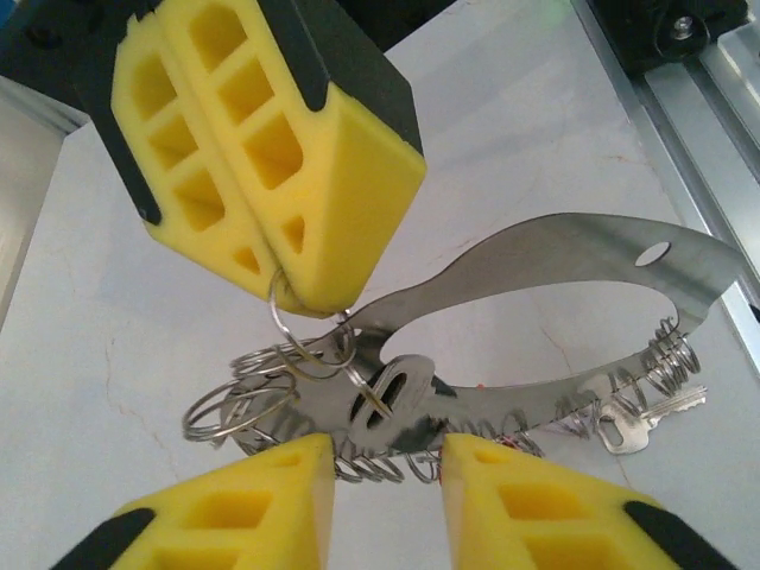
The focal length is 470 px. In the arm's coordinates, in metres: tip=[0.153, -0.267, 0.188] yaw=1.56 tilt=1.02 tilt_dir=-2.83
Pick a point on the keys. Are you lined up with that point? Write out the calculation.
Keys: at (629, 420)
Spot straight below the gripper: (555, 501)
Gap right in the picture ≈ 0.042 m
Gap up in the picture ≈ 0.034 m
Picture right, in the arm's axes = (cos(yaw), sin(yaw)) = (cos(1.56), sin(1.56)) = (0.011, 1.000)
Picture up, in the arm's axes = (-sin(yaw), cos(yaw)) = (-1.000, 0.011)
Move = gap right × picture right + gap up × picture up = 0.042 × (0.011, 1.000) + 0.034 × (-1.000, 0.011) = (-0.034, 0.042) m
Target = tip + move = (0.153, -0.267) + (-0.034, 0.042) = (0.119, -0.225) m
Distance to move = √((-0.034)² + 0.042²) = 0.054 m
Lined up (within 0.02 m)? 0.054 ≥ 0.02, so no
